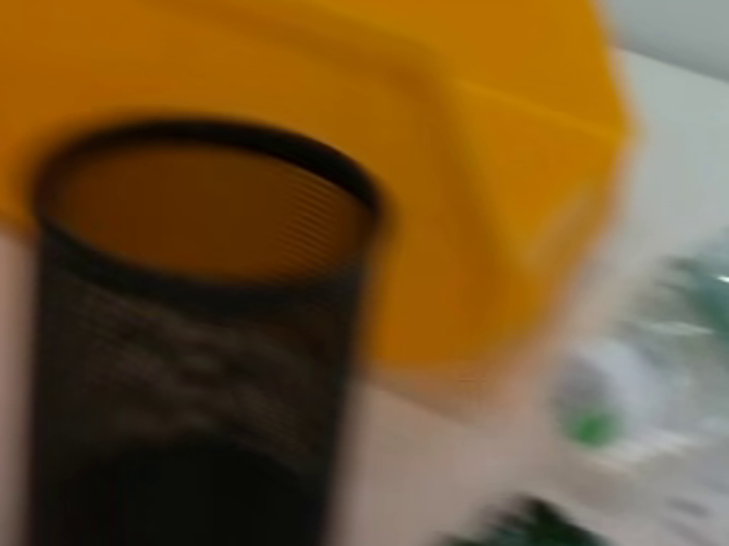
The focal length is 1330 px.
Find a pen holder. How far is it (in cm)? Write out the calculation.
Location: (195, 372)
Opposite edges: (32, 357), (354, 368)
Apparent size = sqrt((354 - 32)**2 + (368 - 357)**2) = 322 px
Real size ~ 7.0 cm
Distance from the camera = focal length * real size / apparent size = 1330 * 7.0 / 322 = 28.9 cm
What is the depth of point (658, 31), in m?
0.841
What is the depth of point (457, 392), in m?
0.439
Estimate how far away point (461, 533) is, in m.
0.374
